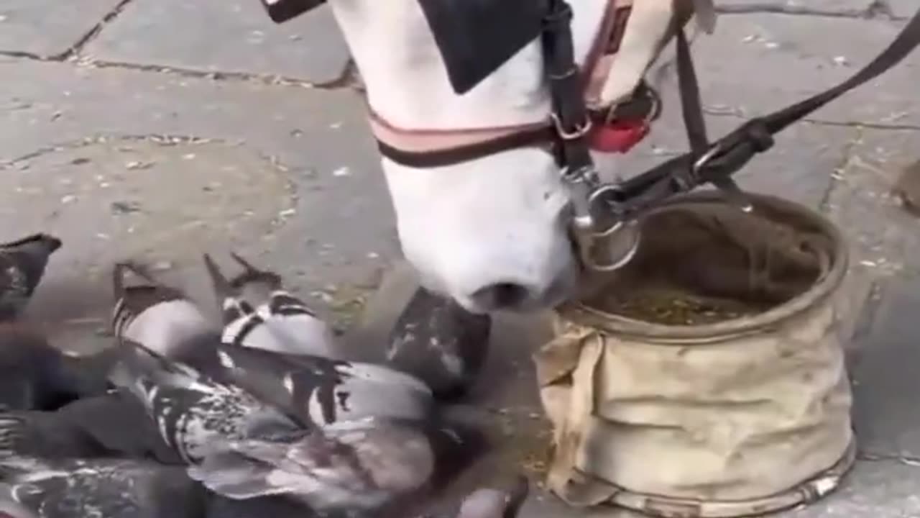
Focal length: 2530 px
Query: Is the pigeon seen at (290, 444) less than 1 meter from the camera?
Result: no
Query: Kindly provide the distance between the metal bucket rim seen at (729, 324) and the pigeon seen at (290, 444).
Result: 0.41 meters
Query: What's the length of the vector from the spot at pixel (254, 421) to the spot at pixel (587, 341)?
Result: 0.32 meters
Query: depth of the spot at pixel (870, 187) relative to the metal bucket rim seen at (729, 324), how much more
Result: 0.75 meters
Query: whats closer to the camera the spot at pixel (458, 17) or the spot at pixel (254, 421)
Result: the spot at pixel (458, 17)
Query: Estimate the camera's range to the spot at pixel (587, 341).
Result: 2.30 meters
